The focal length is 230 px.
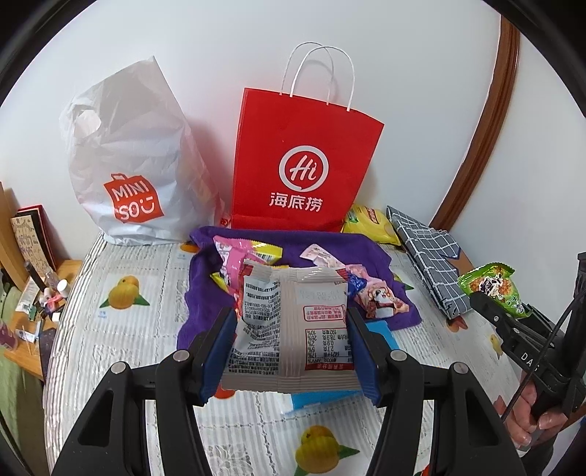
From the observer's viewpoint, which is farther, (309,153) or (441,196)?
(441,196)

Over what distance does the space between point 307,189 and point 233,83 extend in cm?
24.8

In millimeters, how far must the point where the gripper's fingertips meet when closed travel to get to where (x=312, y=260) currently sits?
278

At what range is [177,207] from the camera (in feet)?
1.03

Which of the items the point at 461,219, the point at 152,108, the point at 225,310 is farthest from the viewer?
the point at 461,219

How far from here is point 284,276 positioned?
12.2 cm

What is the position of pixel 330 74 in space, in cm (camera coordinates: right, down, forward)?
(8.2, -35.0, 32.7)

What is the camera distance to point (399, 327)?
335mm

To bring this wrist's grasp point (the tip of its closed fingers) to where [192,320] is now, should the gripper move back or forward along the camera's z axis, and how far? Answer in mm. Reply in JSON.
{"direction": "forward", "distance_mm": 118}

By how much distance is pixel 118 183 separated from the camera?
0.25 meters

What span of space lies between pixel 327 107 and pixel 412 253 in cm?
37.0

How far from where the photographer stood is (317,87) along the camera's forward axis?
34.6cm

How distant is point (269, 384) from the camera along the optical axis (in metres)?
0.09

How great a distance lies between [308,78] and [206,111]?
203 mm

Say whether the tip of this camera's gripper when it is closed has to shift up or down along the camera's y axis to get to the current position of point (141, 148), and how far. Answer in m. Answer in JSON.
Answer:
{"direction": "up", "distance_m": 0.171}

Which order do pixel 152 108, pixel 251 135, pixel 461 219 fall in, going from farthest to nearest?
pixel 461 219, pixel 251 135, pixel 152 108

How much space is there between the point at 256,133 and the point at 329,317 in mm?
293

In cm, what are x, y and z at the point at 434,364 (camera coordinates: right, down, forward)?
(24.8, 18.7, 29.1)

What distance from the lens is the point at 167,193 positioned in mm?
290

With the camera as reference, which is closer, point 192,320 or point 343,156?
point 192,320

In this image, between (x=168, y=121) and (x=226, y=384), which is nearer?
(x=226, y=384)

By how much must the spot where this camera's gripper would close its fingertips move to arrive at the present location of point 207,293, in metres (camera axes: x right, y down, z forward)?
(-0.108, 0.017, 0.153)

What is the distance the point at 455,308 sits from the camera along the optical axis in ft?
1.21

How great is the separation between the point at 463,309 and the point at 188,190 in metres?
0.59

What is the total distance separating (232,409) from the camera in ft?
0.67

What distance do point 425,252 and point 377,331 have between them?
14.12 inches

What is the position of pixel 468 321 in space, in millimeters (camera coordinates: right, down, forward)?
(414, 156, 379)
